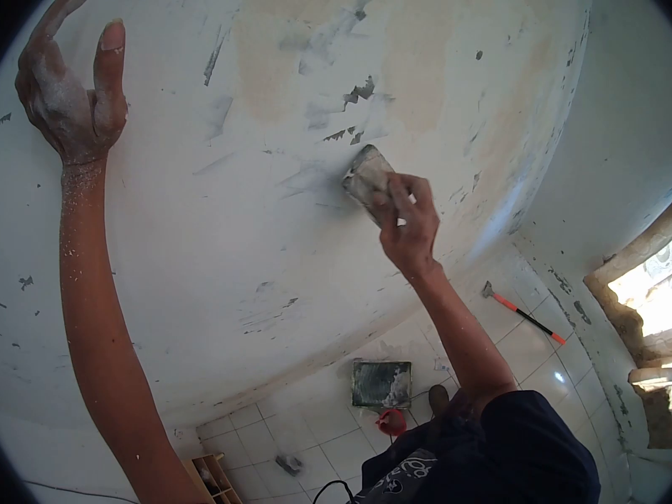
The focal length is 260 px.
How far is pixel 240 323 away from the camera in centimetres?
51.8

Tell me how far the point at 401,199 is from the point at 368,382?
1.28 meters

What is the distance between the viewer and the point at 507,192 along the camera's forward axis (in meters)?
0.71

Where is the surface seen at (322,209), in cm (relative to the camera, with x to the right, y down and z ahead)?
(-2.0, -6.1, 37.2)

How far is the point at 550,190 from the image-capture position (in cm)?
80.5

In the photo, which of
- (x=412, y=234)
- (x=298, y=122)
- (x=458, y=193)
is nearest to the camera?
(x=298, y=122)

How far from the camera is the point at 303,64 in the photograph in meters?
0.20

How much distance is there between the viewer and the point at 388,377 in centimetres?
129.8

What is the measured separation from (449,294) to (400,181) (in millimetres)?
170

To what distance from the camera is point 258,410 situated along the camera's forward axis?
4.792 ft

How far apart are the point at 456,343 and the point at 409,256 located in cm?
15.3

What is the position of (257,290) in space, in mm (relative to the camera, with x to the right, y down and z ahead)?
(-141, 69, 449)

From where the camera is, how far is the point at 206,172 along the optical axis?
9.23 inches

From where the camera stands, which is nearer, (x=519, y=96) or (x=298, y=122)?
(x=298, y=122)

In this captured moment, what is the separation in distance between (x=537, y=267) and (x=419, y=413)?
109.9cm

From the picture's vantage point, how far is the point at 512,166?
0.59 meters

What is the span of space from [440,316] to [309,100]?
323mm

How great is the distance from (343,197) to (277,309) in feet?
1.05

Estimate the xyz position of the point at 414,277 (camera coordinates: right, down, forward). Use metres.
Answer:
(0.107, 0.036, 0.342)

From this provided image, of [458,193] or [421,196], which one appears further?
[458,193]

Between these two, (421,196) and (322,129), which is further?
(421,196)

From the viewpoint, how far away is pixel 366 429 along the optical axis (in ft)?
3.79

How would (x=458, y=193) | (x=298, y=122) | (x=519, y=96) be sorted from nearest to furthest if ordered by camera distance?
(x=298, y=122) < (x=519, y=96) < (x=458, y=193)
